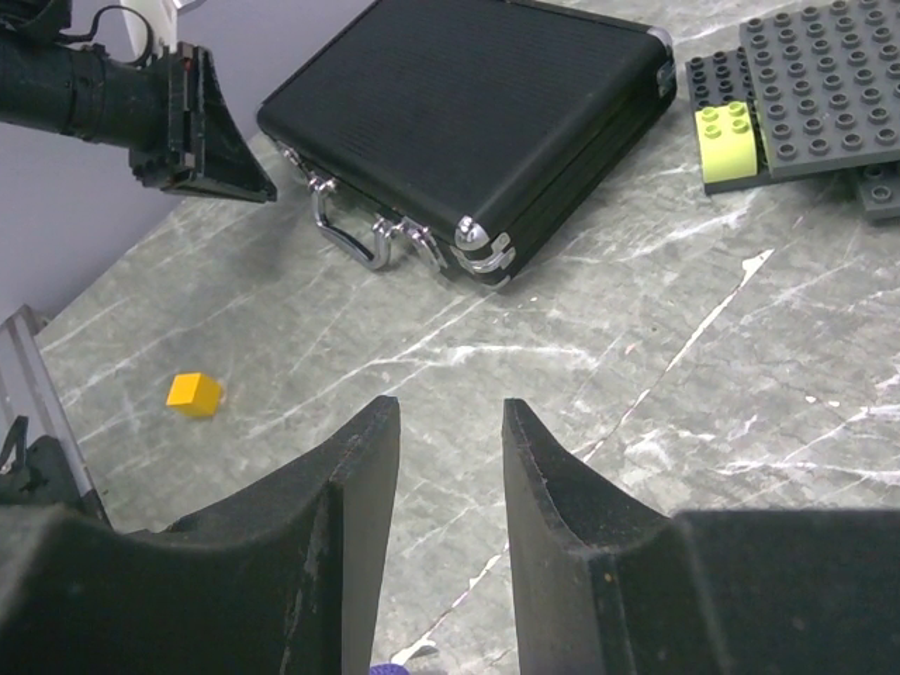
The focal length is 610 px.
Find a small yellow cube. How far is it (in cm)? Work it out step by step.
Position in the image: (197, 390)
Endpoints: (171, 384), (218, 404)
Apparent size = sqrt((218 - 171)**2 + (404 - 384)**2) = 51 px
True size ~ 3.6 cm
Distance = focal length * true size / apparent size = 610 * 3.6 / 51 = 43.1 cm
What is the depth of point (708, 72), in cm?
44.5
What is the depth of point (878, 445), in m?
0.29
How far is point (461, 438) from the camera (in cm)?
37.6
